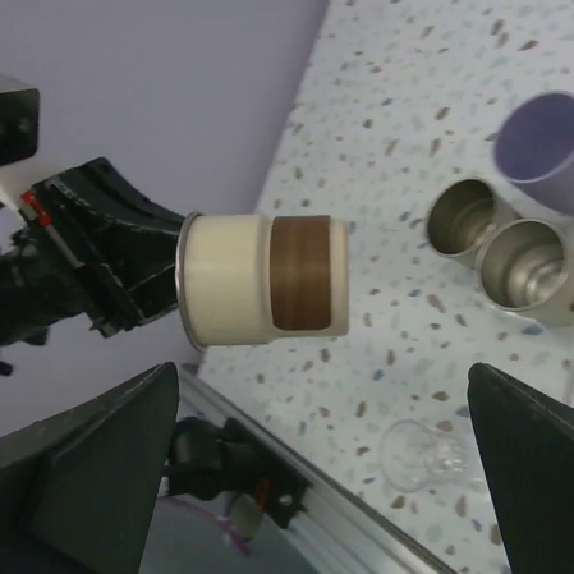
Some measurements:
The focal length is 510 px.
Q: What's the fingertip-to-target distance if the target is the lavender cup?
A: 0.386 metres
